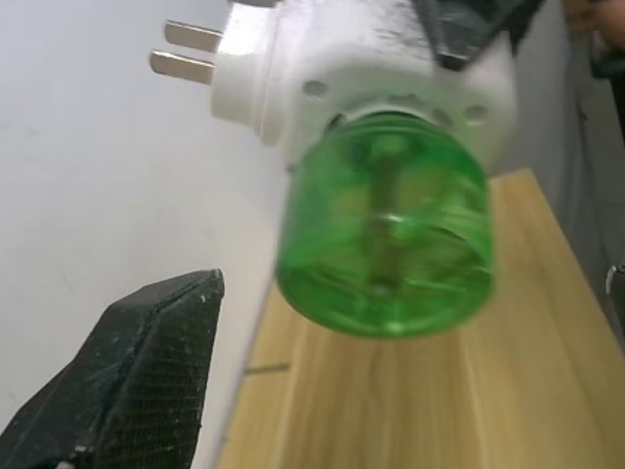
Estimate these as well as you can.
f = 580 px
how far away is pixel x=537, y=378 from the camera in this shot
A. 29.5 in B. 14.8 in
B
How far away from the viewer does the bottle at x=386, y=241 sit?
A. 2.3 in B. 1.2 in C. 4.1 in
C
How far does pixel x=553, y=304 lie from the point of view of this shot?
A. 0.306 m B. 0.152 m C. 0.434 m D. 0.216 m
C
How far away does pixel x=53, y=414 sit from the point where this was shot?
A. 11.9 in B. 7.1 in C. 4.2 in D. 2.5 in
D
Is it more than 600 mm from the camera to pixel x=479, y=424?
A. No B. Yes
A
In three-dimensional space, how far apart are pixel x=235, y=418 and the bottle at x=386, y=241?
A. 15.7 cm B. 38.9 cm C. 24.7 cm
B
